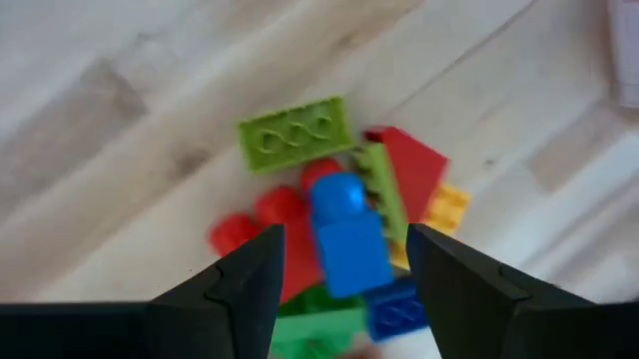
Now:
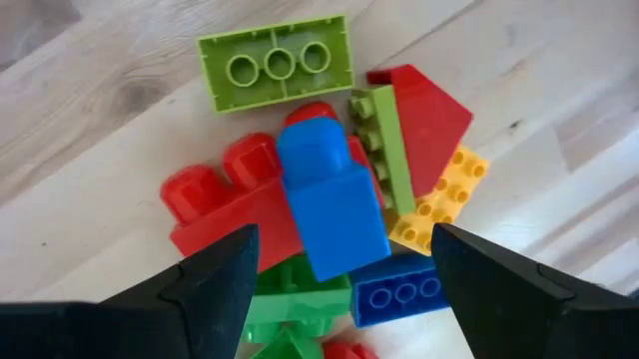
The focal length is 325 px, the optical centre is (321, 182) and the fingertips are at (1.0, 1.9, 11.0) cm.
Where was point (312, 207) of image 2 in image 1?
[328, 241]
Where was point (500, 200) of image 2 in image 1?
[489, 225]
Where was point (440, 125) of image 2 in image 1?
[423, 170]
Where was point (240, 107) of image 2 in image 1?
[267, 167]
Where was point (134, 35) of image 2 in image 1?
[184, 120]
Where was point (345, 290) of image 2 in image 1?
[359, 309]
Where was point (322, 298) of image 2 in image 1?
[340, 317]
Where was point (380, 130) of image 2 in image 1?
[378, 177]
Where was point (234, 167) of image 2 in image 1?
[265, 214]
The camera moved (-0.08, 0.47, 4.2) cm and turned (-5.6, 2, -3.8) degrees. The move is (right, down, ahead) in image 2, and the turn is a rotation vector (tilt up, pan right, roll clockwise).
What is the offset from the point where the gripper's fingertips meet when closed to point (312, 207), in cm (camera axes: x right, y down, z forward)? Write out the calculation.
Match in image 1: (328, 241)
Lens distortion: small
Corrected for the turn = (328, 241) rotated by (5.6, -2, 3.8) degrees = (314, 209)
Parallax in x = 314 − 312 = 2 px, too small to triangulate
Estimated depth ≈ 12.0 cm
Right of the camera = (x − centre x) × depth / focal length = (312 − 321) × 12.0 / 325 = -0.3 cm
Down from the camera = (y − centre y) × depth / focal length = (207 − 182) × 12.0 / 325 = 0.9 cm
Offset = (right, down, depth) − fingertips = (-0.3, 0.9, 12.0) − (1.0, 1.9, 11.0) = (-1.3, -1.0, 1.0) cm
Is that point where the fingertips would close? maybe
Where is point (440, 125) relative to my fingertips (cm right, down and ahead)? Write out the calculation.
Match in image 1: (423, 170)
Lens distortion: small
Corrected for the turn = (423, 170) rotated by (5.6, -2, 3.8) degrees = (413, 145)
Parallax in x = 413 − 440 = -27 px
Pixels from centre = 413 − 321 = 92 px
Depth = (focal length × move right − pixels from centre × move ahead) / parallax = (325 × (-0.08) − 92 × 4.2) / (-27) = (-26 − 386.4) / (-27) = -412.4 / (-27) = 15.3 cm
Right of the camera = (x − centre x) × depth / focal length = (440 − 321) × 15.3 / 325 = 5.6 cm
Down from the camera = (y − centre y) × depth / focal length = (125 − 182) × 15.3 / 325 = -2.7 cm
Offset = (right, down, depth) − fingertips = (5.6, -2.7, 15.3) − (1.0, 1.9, 11.0) = (4.6, -4.6, 4.3) cm
Is that point where the fingertips would close? no
